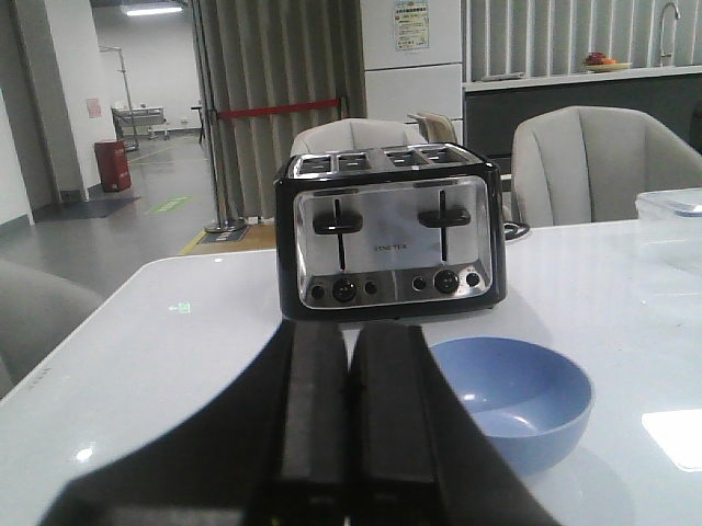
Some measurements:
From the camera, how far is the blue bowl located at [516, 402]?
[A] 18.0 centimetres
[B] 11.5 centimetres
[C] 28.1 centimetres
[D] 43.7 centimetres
D

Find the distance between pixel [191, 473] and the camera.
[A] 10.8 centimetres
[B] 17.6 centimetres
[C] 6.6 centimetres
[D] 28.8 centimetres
C

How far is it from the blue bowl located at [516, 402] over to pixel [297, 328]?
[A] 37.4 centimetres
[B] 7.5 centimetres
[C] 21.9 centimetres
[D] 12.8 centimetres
A

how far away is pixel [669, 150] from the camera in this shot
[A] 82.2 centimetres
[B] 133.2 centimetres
B

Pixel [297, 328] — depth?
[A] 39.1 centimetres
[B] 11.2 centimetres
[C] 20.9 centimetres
B

